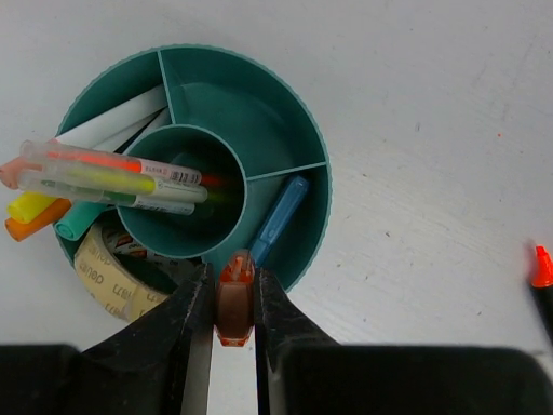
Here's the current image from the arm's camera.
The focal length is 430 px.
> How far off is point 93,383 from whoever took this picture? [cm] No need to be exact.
4 centimetres
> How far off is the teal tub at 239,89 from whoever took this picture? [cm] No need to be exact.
27 centimetres
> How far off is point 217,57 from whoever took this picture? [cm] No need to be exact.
22 centimetres
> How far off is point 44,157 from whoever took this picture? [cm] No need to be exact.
15 centimetres
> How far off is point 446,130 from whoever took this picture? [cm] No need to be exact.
32 centimetres
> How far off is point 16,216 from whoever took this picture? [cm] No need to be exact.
19 centimetres
